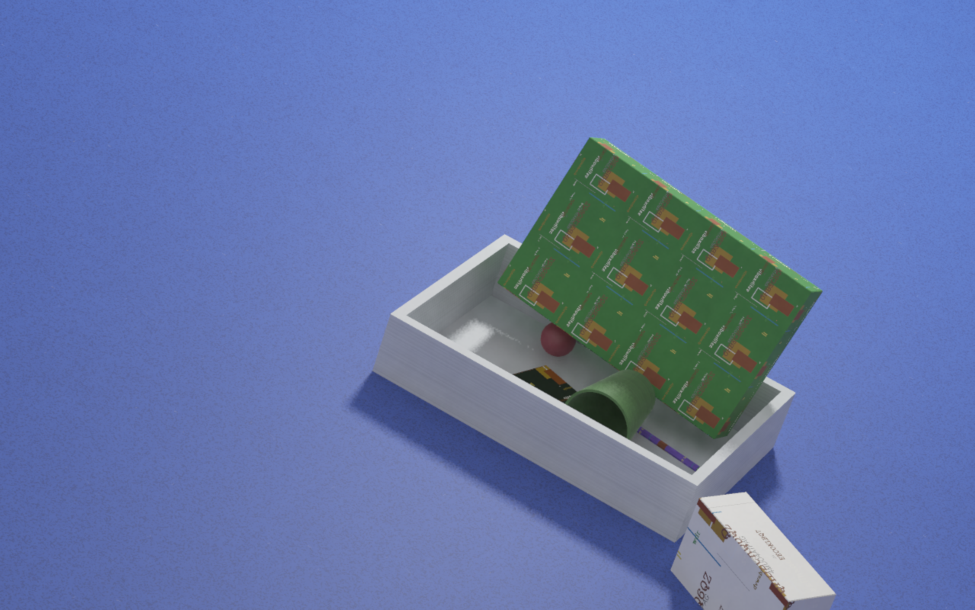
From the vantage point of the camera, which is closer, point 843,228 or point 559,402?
point 559,402

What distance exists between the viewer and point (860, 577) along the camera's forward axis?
3181mm

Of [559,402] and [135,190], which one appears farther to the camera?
[135,190]

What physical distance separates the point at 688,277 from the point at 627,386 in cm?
14.3

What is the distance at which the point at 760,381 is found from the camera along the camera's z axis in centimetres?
328.4

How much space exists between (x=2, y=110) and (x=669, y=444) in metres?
0.87

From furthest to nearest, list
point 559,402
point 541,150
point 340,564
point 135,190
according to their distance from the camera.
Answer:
point 541,150
point 135,190
point 559,402
point 340,564

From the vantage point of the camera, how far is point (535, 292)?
10.924ft

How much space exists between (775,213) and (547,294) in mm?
583

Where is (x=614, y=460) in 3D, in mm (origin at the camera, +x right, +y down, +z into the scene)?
(132, 162, 3138)

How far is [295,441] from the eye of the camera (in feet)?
10.16

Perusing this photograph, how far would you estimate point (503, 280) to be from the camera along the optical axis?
10.965ft

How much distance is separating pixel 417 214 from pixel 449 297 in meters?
0.26

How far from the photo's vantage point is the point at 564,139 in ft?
12.53

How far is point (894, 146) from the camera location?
13.372ft

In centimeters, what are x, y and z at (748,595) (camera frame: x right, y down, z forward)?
(25.8, 28.7, 298.8)

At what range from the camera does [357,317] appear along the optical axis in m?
3.33
